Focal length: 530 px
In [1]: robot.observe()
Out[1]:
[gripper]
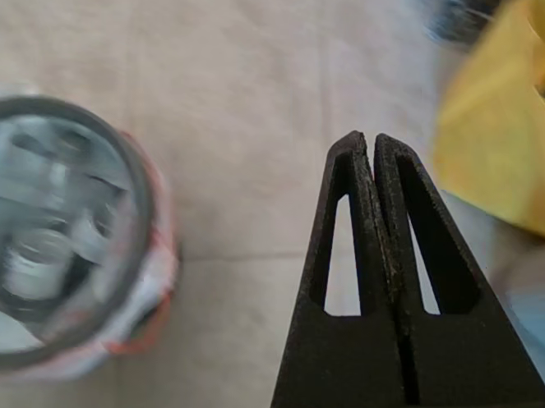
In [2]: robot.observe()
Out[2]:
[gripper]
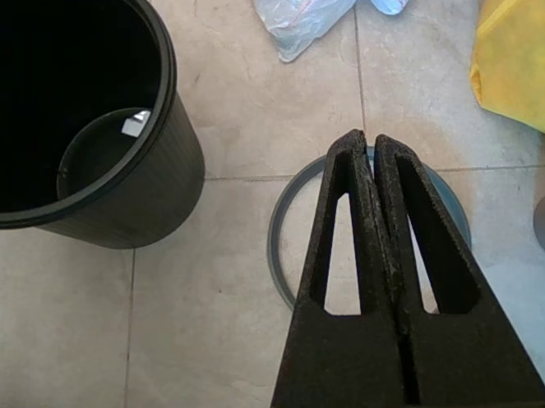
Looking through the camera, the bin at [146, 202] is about 0.54 meters away.
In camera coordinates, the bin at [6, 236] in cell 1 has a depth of 0.63 meters.
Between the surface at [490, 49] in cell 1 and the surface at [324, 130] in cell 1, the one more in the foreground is the surface at [490, 49] in cell 1.
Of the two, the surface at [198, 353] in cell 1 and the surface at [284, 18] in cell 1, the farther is the surface at [284, 18] in cell 1.
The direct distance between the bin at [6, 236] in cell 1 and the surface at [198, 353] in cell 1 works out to 0.28 meters.
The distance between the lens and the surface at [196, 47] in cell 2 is 0.76 meters.
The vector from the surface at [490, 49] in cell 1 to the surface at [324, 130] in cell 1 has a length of 0.29 meters.
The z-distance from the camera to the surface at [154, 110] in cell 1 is 0.83 meters.
